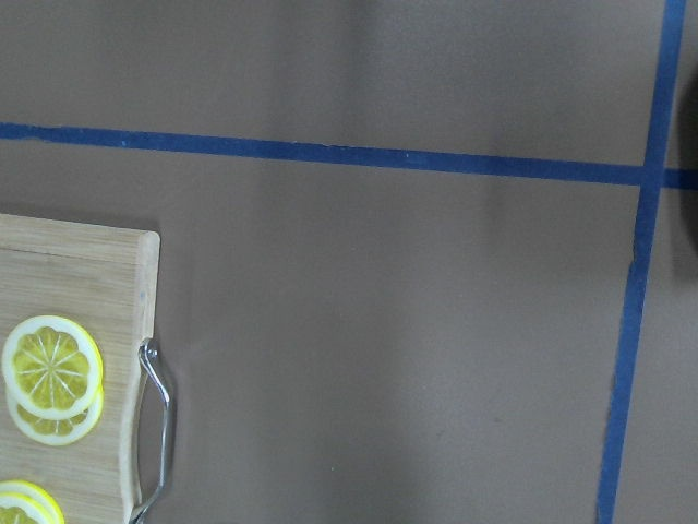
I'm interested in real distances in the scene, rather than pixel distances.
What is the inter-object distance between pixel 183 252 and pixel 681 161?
0.880ft

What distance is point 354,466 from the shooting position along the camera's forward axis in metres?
0.287

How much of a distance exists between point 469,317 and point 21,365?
0.249 metres

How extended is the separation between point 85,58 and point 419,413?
0.900 feet

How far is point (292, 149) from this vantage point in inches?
10.87

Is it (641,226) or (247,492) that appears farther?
(247,492)

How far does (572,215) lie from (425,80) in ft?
0.341

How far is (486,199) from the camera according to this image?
267 millimetres

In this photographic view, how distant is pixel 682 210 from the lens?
256mm

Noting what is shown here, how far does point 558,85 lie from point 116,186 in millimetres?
247

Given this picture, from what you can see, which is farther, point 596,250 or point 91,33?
point 91,33

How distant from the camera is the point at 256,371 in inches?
11.38

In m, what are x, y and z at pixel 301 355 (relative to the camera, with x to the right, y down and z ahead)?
(-0.028, 0.054, 0.285)

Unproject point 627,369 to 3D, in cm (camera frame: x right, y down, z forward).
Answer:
(14.6, 5.8, 26.6)

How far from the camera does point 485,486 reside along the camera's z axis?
28.0 cm

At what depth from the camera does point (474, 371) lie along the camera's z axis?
0.903ft

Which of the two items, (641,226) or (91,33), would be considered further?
(91,33)

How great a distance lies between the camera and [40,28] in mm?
287

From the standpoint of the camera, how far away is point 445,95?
0.265 metres

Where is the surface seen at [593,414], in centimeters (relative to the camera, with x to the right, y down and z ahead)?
(13.0, 8.2, 27.0)

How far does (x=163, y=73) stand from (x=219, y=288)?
12.4cm
